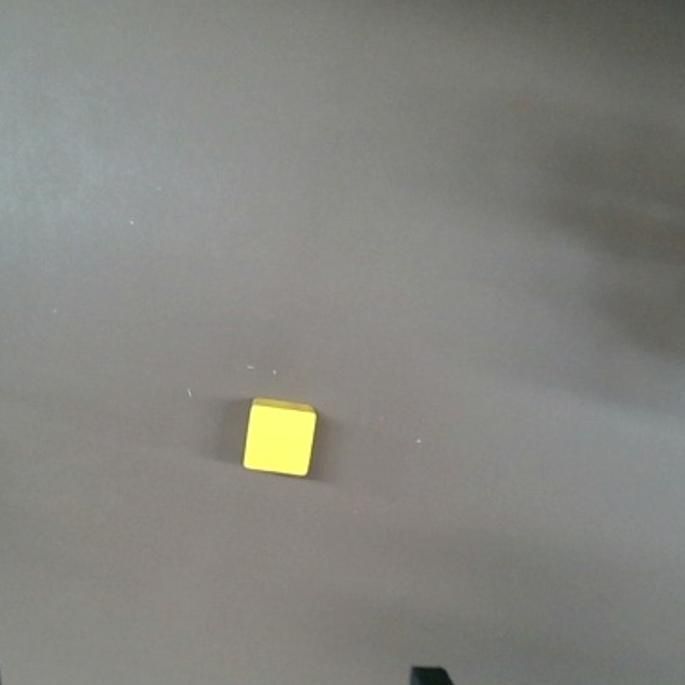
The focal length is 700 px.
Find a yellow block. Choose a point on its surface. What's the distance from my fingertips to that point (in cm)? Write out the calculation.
Where the fingertips would meet: at (212, 684), depth ~ 16.4 cm
Yellow block: at (279, 437), depth ~ 53.0 cm
Forward = object depth - fingertip depth = 53.0 - 16.4 = 36.6 cm
Right of the fingertips ~ 2.7 cm
Down from the fingertips ~ -5.4 cm
Total distance = sqrt(forward**2 + right**2 + down**2) = sqrt(36.6**2 + 2.7**2 + (-5.4)**2) = 37.1 cm
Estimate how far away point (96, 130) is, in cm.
55.3
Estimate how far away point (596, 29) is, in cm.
52.1
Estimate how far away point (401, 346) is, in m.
0.57
